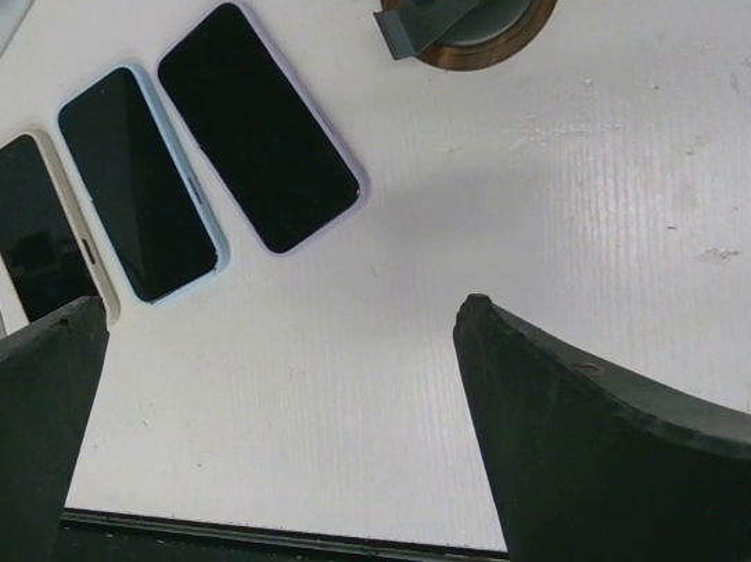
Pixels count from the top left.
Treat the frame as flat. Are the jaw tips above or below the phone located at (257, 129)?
below
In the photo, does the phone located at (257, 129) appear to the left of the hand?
yes
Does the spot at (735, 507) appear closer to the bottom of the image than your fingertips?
yes
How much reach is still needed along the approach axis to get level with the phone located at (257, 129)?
~19.7 cm
